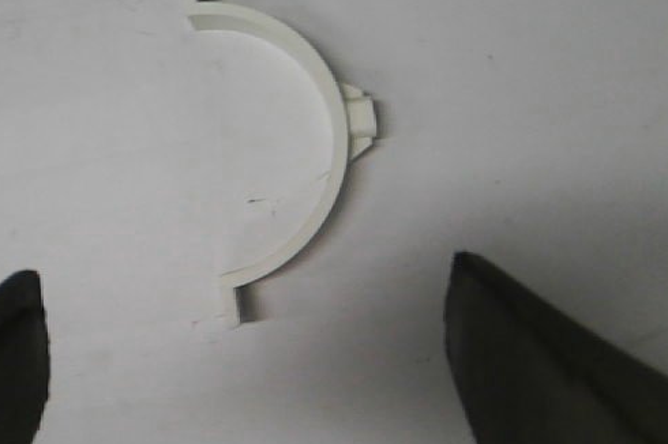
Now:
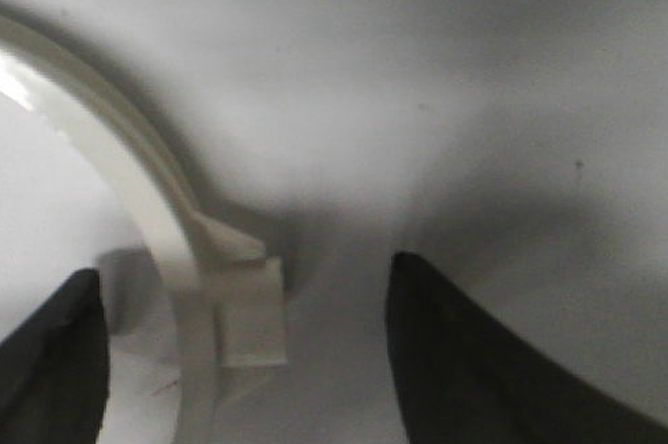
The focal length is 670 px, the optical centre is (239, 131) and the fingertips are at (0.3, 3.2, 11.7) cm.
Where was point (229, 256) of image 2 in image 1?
[351, 96]
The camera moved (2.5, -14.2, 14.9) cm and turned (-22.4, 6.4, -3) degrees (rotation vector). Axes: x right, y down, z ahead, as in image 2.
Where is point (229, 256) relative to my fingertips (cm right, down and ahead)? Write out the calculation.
Same point in image 1: (351, 96)
Lens distortion: small
Corrected for the turn = (351, 96) rotated by (22.4, -6.4, 3) degrees = (291, -180)
Disparity in y = -180 − 256 = -436 px
Pixels from centre = -180 − 131 = -311 px
Depth = (focal length × move down − pixels from centre × move ahead) ÷ disparity = (670 × (-14.2) − (-311) × 14.9) ÷ (-436) = (-9514 − (-4633.9)) ÷ (-436) = -4880.1 ÷ (-436) = 11.2 cm
Right of the camera = (x − centre x) × depth ÷ focal length = (229 − 239) × 11.2 ÷ 670 = -0.2 cm
Down from the camera = (y − centre y) × depth ÷ focal length = (256 − 131) × 11.2 ÷ 670 = 2.1 cm
From the fingertips = (right, down, depth) − fingertips = (-0.2, 2.1, 11.2) − (0.3, 3.2, 11.7) = (-0.5, -1.1, -0.5) cm
Between the fingers? maybe
